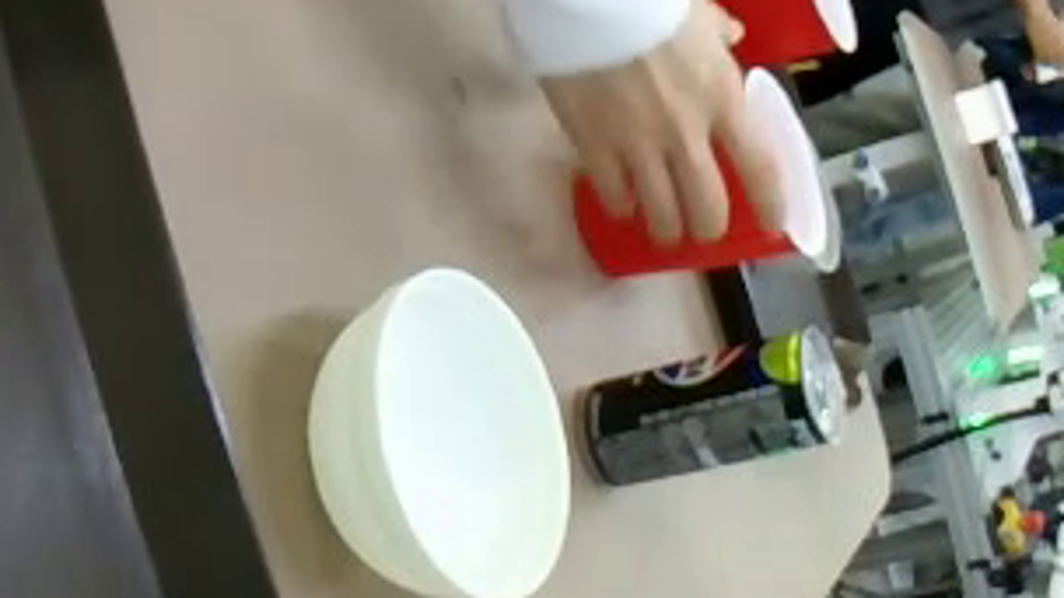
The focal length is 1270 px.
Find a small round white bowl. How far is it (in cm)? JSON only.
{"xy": [439, 435], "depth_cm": 42.5}
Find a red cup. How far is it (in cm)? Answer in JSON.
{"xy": [624, 250], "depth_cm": 61.4}
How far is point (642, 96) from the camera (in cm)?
51.8
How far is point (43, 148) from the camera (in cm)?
35.1
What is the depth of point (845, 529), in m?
0.851
